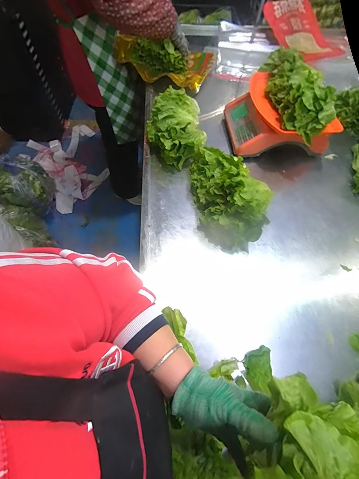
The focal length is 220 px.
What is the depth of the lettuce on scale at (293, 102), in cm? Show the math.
Edge pixels: (266, 59), (327, 126)
Actual size: about 25.9 cm
Size in the image = sqrt((327 - 266)^2 + (126 - 59)^2) = 91 px
Distance = focal length * actual size / size in the image = 220 * 25.9 / 91 = 62.6 cm
